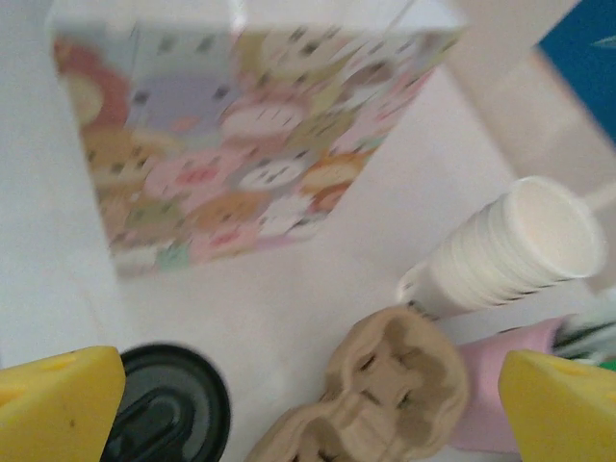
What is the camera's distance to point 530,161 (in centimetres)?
61.4

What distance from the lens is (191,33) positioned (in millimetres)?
148

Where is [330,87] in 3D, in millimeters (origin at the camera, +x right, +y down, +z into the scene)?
(14, -80, 210)

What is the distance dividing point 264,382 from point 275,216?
15.6 cm

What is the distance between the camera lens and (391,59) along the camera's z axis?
0.209 m

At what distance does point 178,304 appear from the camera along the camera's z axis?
358 millimetres

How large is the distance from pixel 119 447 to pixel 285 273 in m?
0.233

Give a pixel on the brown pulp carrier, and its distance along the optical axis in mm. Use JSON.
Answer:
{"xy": [395, 395], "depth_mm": 328}

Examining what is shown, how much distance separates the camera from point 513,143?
632 mm

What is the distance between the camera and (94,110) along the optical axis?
16.4 centimetres

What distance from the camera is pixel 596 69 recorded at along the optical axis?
1.683 ft

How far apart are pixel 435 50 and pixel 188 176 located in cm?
16.8

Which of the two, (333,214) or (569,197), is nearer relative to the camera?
(569,197)

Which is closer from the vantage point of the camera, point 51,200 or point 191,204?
point 191,204

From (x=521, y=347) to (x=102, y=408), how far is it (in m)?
0.316

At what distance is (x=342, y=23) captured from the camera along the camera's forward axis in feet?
0.570

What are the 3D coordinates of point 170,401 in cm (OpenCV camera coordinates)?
(-7.9, 9.9, 21.8)

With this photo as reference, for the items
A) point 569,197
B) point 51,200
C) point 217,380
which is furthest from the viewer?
point 51,200
